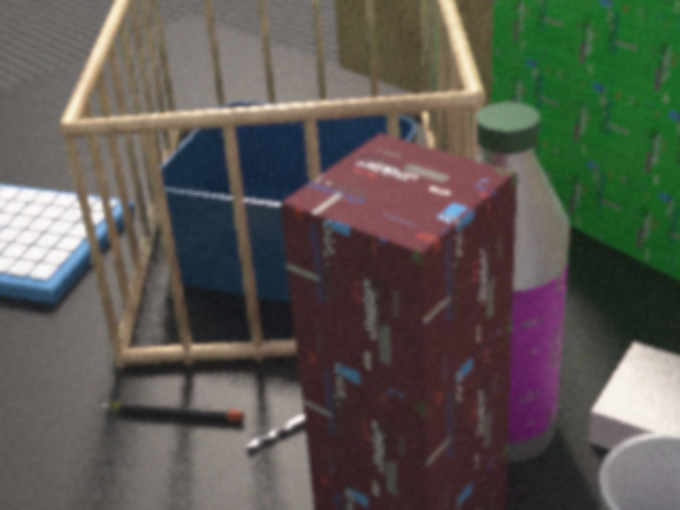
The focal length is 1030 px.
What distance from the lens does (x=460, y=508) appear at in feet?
1.692

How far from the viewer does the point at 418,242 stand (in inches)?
16.08

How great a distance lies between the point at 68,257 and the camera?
2.542 ft

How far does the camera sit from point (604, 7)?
684mm

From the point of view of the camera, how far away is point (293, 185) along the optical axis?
2.804 feet

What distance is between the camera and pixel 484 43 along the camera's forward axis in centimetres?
124.7

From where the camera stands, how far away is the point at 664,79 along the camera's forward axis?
670 mm

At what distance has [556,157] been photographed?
777 millimetres

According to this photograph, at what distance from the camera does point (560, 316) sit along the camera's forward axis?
0.560m
